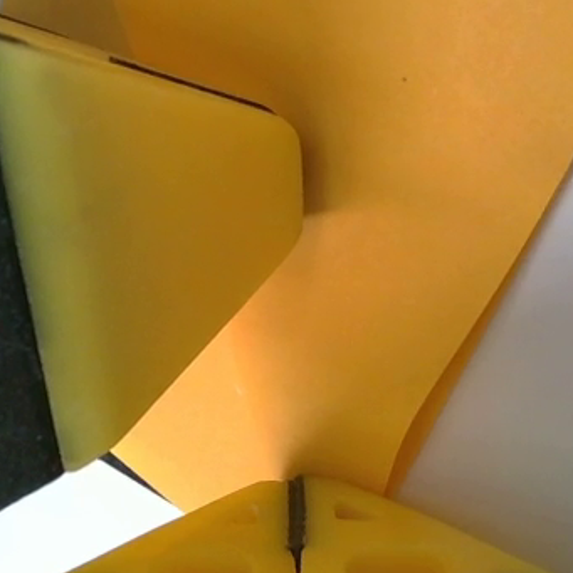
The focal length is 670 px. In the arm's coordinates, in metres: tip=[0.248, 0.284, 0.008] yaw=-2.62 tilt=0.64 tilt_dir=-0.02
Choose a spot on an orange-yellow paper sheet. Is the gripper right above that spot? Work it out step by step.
Orange-yellow paper sheet: at (437, 17)
Going straight down, the gripper lands at: (308, 510)
Error right in the picture ≈ 0.020 m
Error up in the picture ≈ 0.065 m
Picture right, in the arm's axes = (cos(yaw), sin(yaw)) = (cos(-2.62), sin(-2.62)) = (-0.867, -0.498)
Picture up, in the arm's axes = (-sin(yaw), cos(yaw)) = (0.498, -0.867)
Move = error right × picture right + error up × picture up = 0.020 × (-0.867, -0.498) + 0.065 × (0.498, -0.867) = (0.015, -0.066) m
New position = tip + move = (0.248, 0.284) + (0.015, -0.066) = (0.263, 0.218) m
Length of the move = √(0.015² + (-0.066)²) = 0.068 m
Lined up (within 0.02 m)? 0.068 ≥ 0.02, so no
